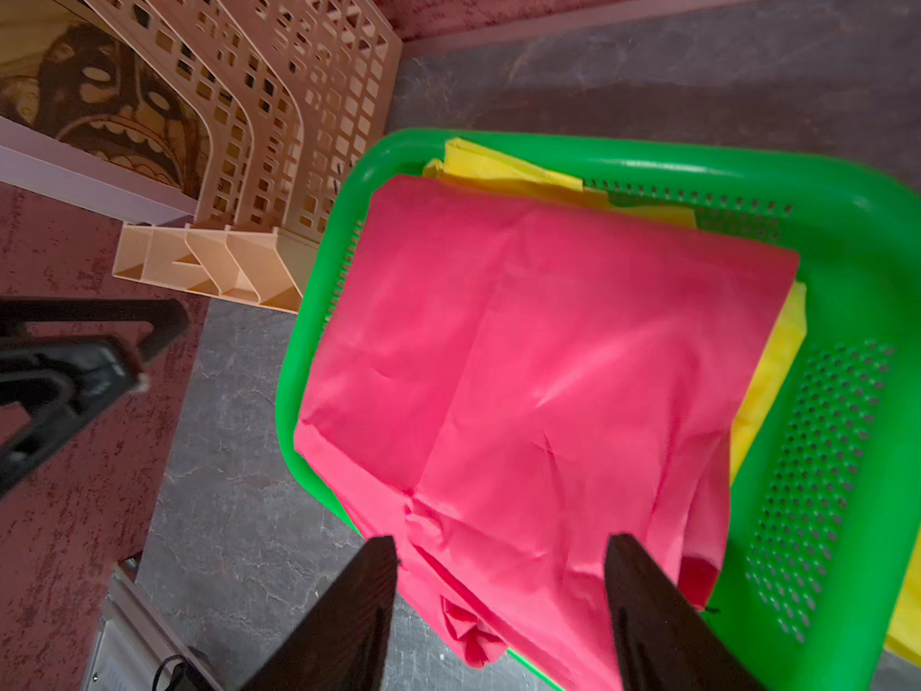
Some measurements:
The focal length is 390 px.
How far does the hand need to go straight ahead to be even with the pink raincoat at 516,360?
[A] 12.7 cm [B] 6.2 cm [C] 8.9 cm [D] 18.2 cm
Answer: A
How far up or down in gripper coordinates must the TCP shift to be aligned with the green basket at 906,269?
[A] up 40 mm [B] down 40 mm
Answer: A
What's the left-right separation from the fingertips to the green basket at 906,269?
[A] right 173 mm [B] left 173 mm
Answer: A
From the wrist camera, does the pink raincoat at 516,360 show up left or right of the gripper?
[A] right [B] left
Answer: A
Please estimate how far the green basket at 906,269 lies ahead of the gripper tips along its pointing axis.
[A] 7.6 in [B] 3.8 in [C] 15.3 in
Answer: B
